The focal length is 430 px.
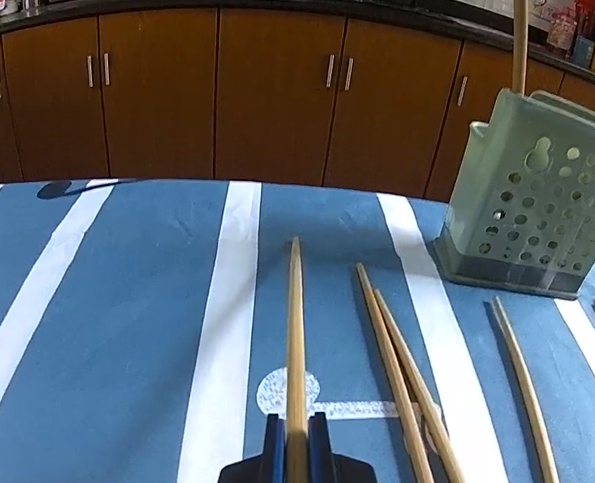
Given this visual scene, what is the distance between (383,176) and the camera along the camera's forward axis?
4.916 feet

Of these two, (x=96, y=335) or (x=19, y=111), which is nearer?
(x=96, y=335)

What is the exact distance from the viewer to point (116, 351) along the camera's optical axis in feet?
0.704

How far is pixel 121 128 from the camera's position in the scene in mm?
1340

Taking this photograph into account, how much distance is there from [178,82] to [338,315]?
1221 mm

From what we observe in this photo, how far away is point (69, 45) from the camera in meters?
1.149

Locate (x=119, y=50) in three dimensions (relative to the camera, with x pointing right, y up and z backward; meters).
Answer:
(-0.544, 0.625, -1.183)

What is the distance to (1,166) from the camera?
135.7cm

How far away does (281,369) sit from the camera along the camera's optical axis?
21.8cm

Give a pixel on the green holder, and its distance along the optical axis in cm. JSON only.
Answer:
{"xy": [542, 201], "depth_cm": 25.7}

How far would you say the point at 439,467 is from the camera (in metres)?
0.177

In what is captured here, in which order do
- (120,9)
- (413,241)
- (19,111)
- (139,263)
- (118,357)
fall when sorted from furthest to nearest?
(19,111), (120,9), (413,241), (139,263), (118,357)

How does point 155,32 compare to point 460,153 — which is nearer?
point 155,32

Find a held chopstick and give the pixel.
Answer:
[295,397]

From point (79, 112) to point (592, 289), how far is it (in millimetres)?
1466

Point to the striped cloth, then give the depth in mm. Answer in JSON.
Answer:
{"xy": [16, 355], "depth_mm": 201}

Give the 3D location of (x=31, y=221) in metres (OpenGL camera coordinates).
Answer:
(-0.218, 0.026, -0.308)

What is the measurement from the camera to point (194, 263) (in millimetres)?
282

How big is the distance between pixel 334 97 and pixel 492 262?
114.5cm

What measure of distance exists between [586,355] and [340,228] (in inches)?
8.38
